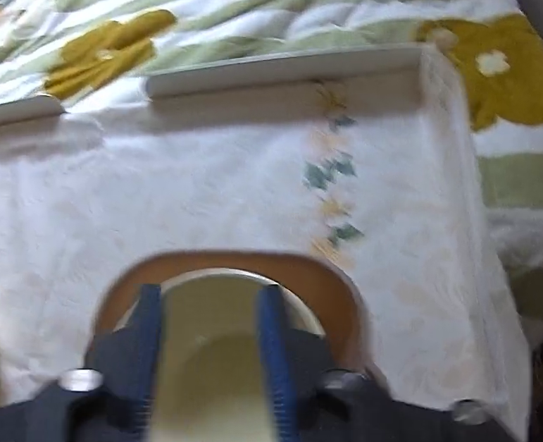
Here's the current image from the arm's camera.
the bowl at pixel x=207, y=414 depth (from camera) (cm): 20.6
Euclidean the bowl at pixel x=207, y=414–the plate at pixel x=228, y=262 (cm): 8.0
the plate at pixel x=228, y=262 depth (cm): 21.8
